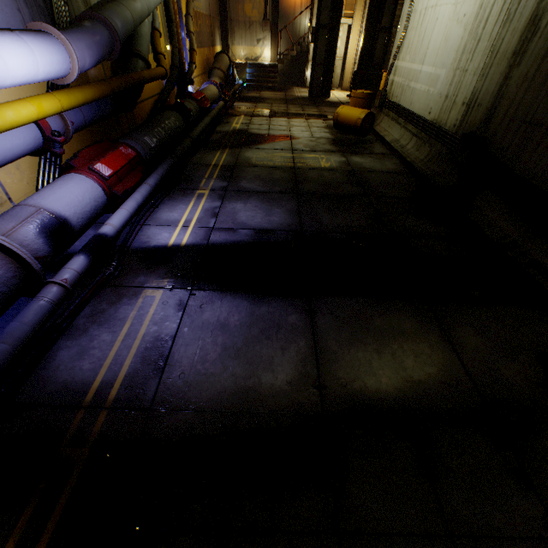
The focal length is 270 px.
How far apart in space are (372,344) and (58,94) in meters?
5.13

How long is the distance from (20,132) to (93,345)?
9.77 feet

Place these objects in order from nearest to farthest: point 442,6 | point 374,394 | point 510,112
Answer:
point 374,394
point 510,112
point 442,6

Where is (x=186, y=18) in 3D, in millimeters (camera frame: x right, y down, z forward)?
(-3533, -10290, 11031)

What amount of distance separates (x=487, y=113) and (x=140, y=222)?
6.92 metres

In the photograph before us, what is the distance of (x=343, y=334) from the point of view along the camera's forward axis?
3051mm

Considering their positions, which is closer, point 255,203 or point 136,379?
point 136,379

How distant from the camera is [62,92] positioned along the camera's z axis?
149 inches

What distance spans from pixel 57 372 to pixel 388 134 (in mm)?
11038

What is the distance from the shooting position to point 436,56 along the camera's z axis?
285 inches

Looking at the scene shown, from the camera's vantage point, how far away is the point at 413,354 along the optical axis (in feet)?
9.48

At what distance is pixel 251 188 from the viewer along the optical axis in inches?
232

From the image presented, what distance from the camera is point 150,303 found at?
3287mm

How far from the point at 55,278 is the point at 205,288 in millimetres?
1649

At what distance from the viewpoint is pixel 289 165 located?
23.2 feet

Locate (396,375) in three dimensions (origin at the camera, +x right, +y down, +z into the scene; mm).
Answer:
(1200, 998, 2695)

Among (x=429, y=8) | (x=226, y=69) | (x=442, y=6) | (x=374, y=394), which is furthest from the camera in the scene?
(x=226, y=69)

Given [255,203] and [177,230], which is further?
[255,203]

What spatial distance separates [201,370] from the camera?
266 centimetres

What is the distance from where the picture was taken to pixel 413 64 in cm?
841

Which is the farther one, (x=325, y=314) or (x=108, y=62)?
(x=108, y=62)

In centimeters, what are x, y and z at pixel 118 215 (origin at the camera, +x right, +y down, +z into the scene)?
(-240, -90, 423)

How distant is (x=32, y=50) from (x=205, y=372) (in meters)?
4.04
